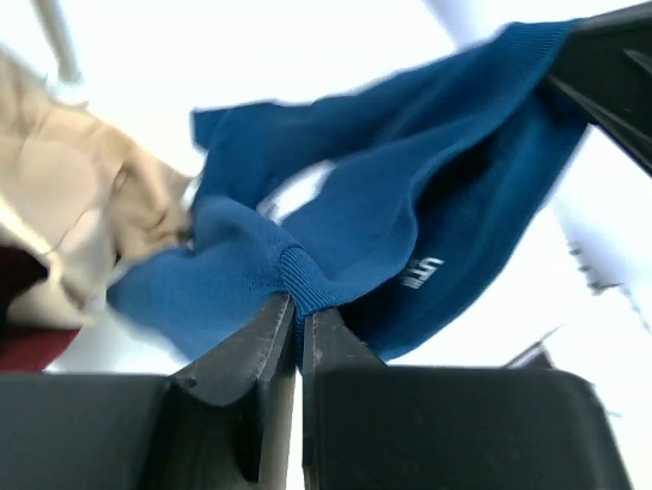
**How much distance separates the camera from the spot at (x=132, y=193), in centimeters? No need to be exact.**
Approximately 50 cm.

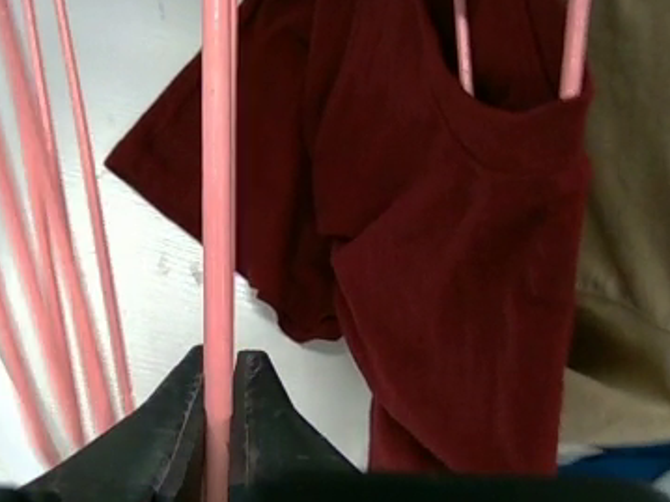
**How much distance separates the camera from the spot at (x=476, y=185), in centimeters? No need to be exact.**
Approximately 23 cm.

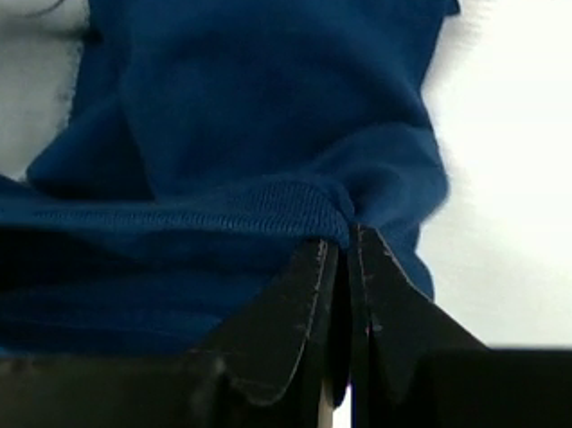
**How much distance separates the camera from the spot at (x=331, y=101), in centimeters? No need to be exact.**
Approximately 21 cm.

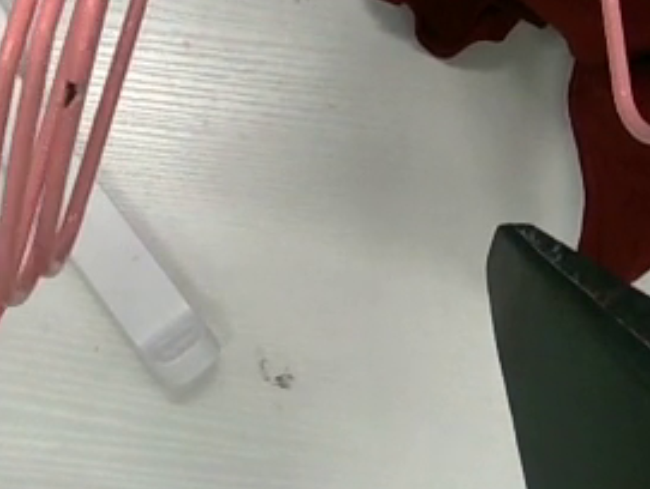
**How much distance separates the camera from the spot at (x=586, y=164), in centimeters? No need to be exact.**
Approximately 41 cm.

